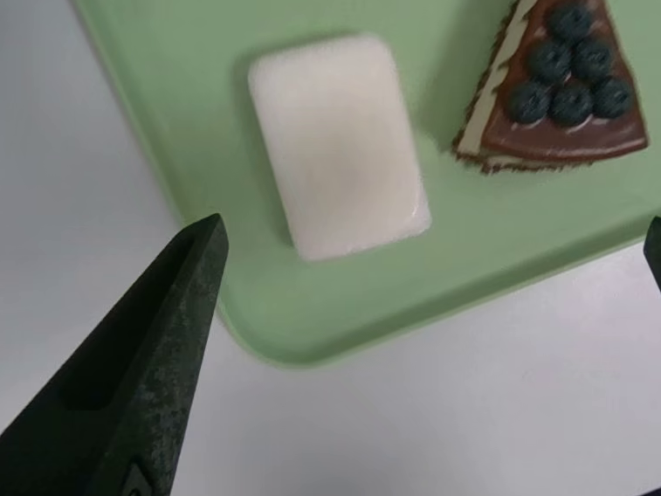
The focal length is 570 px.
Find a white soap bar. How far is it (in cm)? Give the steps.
Position in the image: (324, 85)
Edge pixels: (313, 44), (368, 248)
Span in pixels = sqrt((368 - 313)^2 + (248 - 44)^2) = 211 px
Actual span ≈ 8.4 cm
Depth = focal length * actual span / span in pixels = 570 * 8.4 / 211 = 22.7 cm
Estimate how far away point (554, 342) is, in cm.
28.1
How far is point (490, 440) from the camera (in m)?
0.289
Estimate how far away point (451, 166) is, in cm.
25.9
